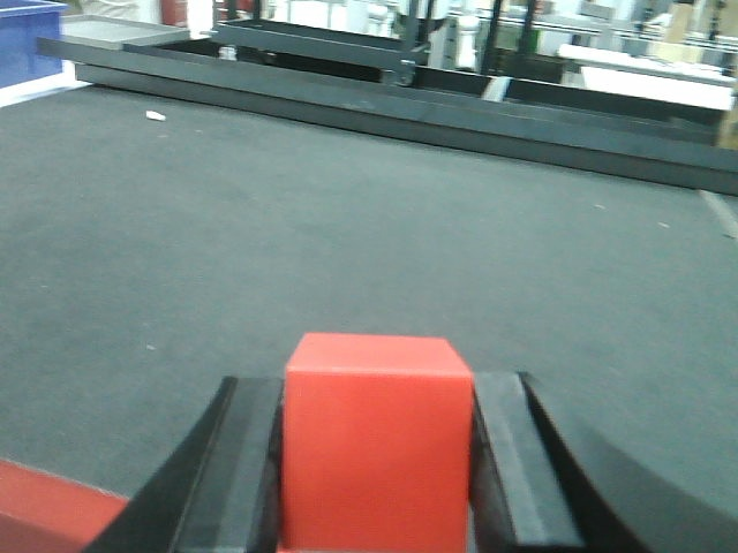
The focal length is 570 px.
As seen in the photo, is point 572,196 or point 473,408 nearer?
point 473,408

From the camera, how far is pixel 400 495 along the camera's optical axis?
11.0 cm

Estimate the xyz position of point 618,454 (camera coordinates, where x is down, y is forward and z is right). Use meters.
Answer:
(0.029, 0.085, 0.037)

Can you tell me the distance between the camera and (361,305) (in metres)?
0.58

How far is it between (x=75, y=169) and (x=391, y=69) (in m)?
1.10

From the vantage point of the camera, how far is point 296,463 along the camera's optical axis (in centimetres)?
9.2

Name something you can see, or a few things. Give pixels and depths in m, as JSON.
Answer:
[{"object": "magnetic block", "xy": [378, 442], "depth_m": 0.107}]

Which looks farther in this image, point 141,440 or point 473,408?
point 141,440

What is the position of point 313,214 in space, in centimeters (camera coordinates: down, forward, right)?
(-5.7, 76.5, -7.6)

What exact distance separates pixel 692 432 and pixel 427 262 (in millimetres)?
317

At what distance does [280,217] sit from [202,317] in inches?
9.49

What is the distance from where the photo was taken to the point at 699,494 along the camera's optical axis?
406 millimetres

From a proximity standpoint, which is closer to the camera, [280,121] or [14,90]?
[280,121]

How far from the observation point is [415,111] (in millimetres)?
1063

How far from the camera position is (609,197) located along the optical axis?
35.77 inches

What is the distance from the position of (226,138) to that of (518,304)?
0.62m

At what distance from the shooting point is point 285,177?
869mm

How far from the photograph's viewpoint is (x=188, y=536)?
0.07 metres
